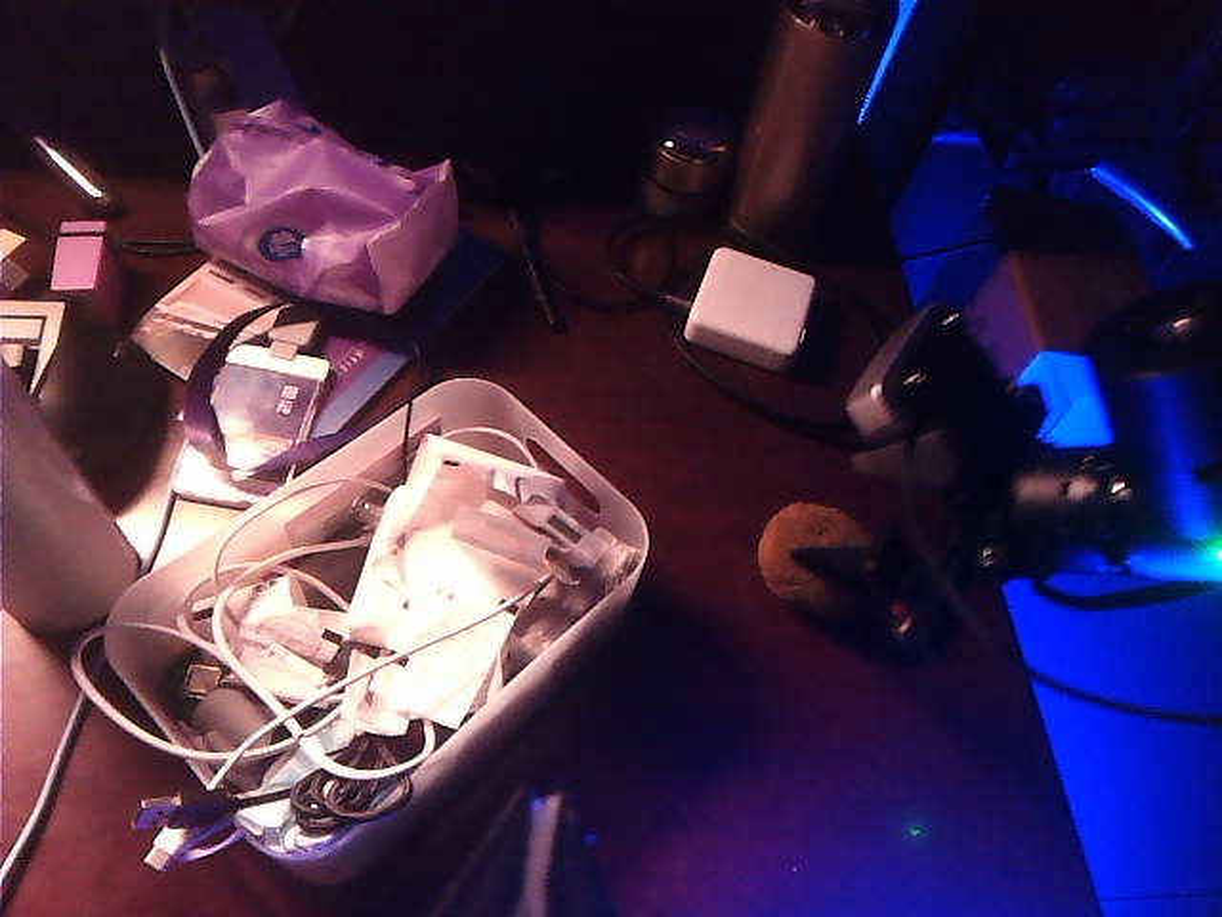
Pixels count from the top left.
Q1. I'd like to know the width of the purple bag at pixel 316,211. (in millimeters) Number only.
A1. 97

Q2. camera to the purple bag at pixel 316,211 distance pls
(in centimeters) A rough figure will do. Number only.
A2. 52

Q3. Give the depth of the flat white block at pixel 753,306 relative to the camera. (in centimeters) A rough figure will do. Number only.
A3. 61

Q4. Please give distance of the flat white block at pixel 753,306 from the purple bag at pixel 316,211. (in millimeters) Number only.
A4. 291

